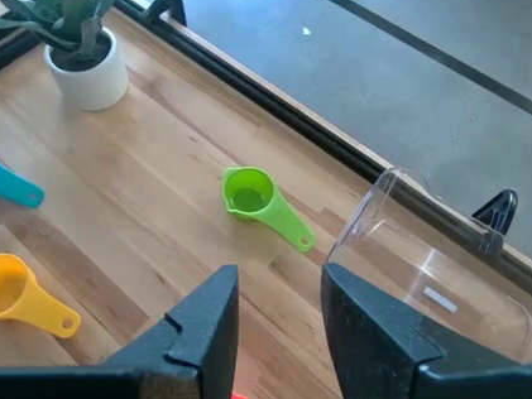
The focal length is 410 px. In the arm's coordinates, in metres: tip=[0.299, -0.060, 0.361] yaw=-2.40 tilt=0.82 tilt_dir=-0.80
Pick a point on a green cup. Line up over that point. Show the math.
Green cup: at (255, 202)
Going straight down, the gripper lands at: (264, 382)
Error right in the picture ≈ -0.007 m
Error up in the picture ≈ 0.217 m
Picture right, in the arm's axes = (cos(yaw), sin(yaw)) = (cos(-2.40), sin(-2.40)) = (-0.737, -0.675)
Picture up, in the arm's axes = (-sin(yaw), cos(yaw)) = (0.675, -0.737)
Move = error right · picture right + error up · picture up = -0.007 · (-0.737, -0.675) + 0.217 · (0.675, -0.737) = (0.152, -0.155) m
New position = tip + move = (0.299, -0.060) + (0.152, -0.155) = (0.451, -0.215) m
Length of the move = √(0.152² + (-0.155)²) = 0.217 m
Lined up already (within 0.02 m)? 0.217 ≥ 0.02, so no
